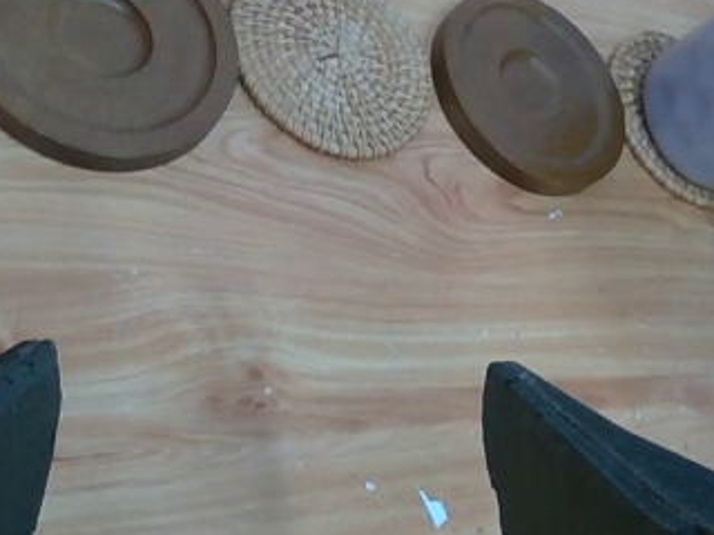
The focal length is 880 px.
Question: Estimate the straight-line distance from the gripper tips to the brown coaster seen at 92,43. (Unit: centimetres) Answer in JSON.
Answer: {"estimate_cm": 21.5}

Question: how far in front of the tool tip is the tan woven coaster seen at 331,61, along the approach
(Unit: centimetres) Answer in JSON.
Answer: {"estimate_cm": 22.8}

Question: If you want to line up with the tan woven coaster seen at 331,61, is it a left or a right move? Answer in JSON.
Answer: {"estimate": "right"}

